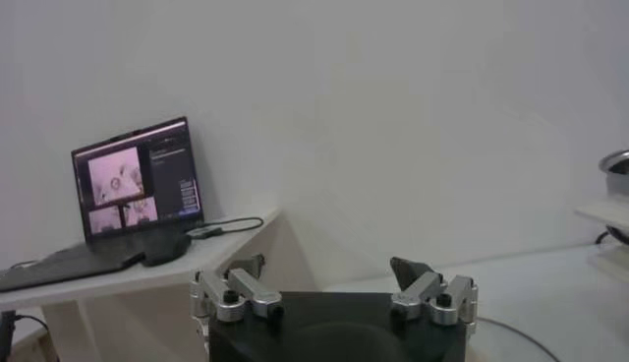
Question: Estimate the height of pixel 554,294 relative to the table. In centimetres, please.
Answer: 0.0

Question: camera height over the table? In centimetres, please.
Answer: 34.2

